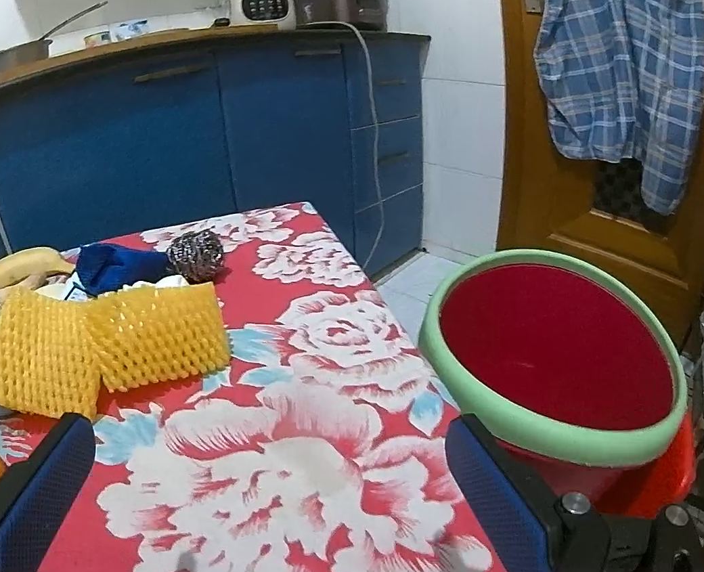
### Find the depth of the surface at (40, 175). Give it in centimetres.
50.8 cm.

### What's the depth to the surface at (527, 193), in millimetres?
1176 mm.

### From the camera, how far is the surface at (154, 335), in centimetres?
22.1 cm.

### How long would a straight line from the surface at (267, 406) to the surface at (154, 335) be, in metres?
0.079 m.

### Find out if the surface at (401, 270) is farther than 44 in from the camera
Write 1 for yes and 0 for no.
1

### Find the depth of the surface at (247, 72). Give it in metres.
0.752 m.

